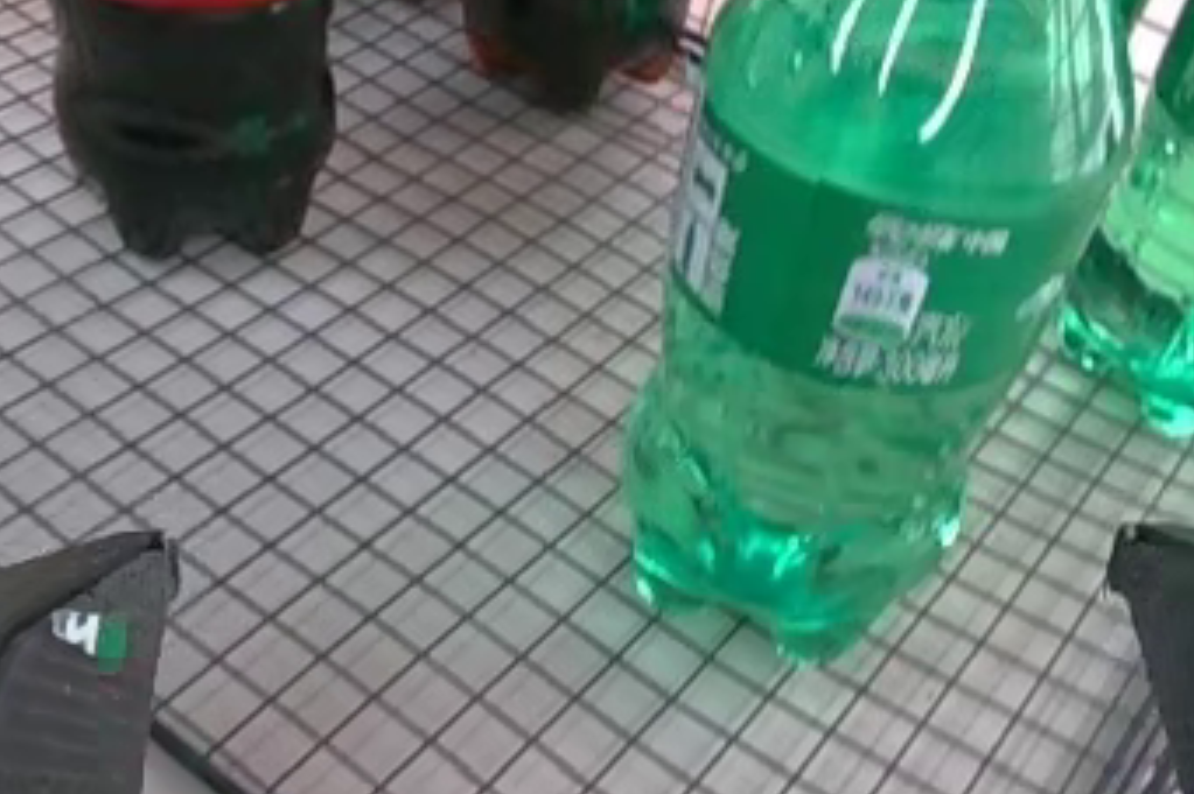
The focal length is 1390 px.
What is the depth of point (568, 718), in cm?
25.1
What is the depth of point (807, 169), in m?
0.19
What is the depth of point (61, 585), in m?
0.09
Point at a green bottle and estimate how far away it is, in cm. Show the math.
Position in the image: (880, 208)
Opposite edges: (702, 91), (1112, 186)
Size in the image = sqrt((1112 - 702)**2 + (186 - 91)**2) = 421 px
Real size ~ 5.9 cm
Distance from the camera = focal length * real size / size in the image = 1390 * 5.9 / 421 = 19.5 cm
